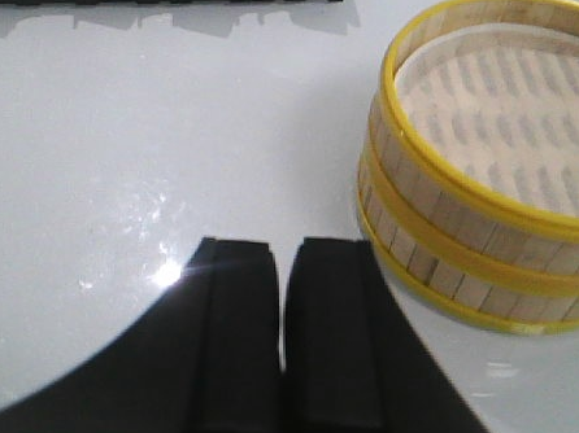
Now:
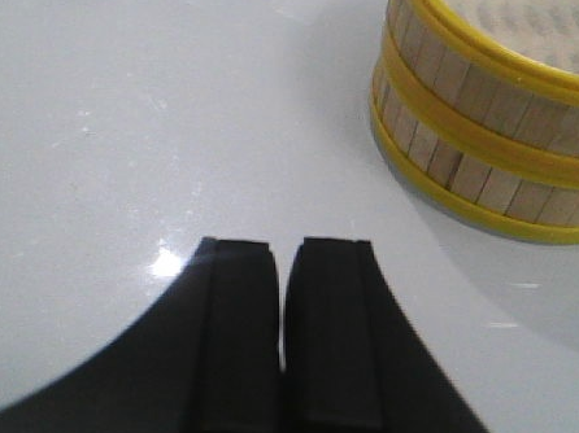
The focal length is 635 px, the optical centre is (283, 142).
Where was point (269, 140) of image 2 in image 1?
[262, 233]
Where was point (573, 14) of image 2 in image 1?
[540, 123]
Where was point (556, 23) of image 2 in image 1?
[524, 133]
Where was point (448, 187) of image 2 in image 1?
[427, 284]
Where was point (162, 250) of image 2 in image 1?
hidden
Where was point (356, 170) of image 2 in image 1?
hidden
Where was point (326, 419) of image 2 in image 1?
on the gripper
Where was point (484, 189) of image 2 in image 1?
[460, 290]
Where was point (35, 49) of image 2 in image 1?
[42, 142]
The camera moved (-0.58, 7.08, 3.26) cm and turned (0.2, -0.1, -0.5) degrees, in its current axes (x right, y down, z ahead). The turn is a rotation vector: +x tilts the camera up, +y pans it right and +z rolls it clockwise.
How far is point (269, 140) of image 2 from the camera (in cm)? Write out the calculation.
Same point in image 1: (262, 233)
Lens distortion: small
With the camera's turn undone = (262, 233) rotated by (-0.2, 0.1, 0.5) degrees = (262, 235)
Disparity in y = 235 - 140 = 95 px
Pixels from centre = 235 - 142 = 93 px
Depth = (focal length * move down - pixels from centre * move ahead) / disparity = (635 * 7.08 - 93 * 3.26) / 95 = (4495.8 - 303.18) / 95 = 4192.62 / 95 = 44.1 cm
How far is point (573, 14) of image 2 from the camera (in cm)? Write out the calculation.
Same point in image 1: (540, 123)
Lens distortion: small
With the camera's turn undone = (540, 123) rotated by (-0.2, 0.1, 0.5) degrees = (541, 127)
Disparity in y = 127 - 14 = 113 px
Pixels from centre = 127 - 142 = -15 px
Depth = (focal length * move down - pixels from centre * move ahead) / disparity = (635 * 7.08 - (-15) * 3.26) / 113 = (4495.8 - (-48.9)) / 113 = 4544.7 / 113 = 40.2 cm
